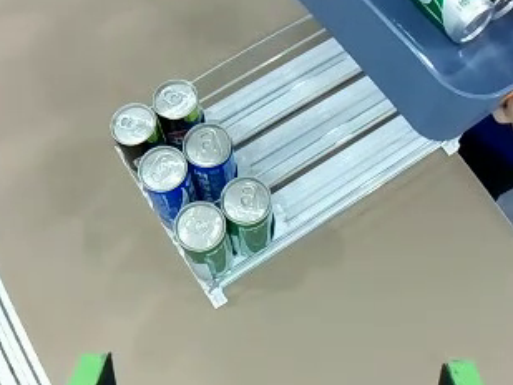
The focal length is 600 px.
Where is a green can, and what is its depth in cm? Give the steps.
Location: (246, 198)
Edges: (227, 220), (270, 210)
Span in pixels = √((270 − 227)² + (220 − 210)²) = 44 px
Physical span ≈ 4.4 cm
Distance from the camera = focal length × physical span / span in pixels = 600 × 4.4 / 44 = 60.0 cm
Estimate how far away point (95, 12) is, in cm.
85.3
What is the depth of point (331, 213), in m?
0.73
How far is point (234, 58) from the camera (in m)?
0.80
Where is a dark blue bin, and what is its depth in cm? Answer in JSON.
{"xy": [351, 9], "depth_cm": 48.3}
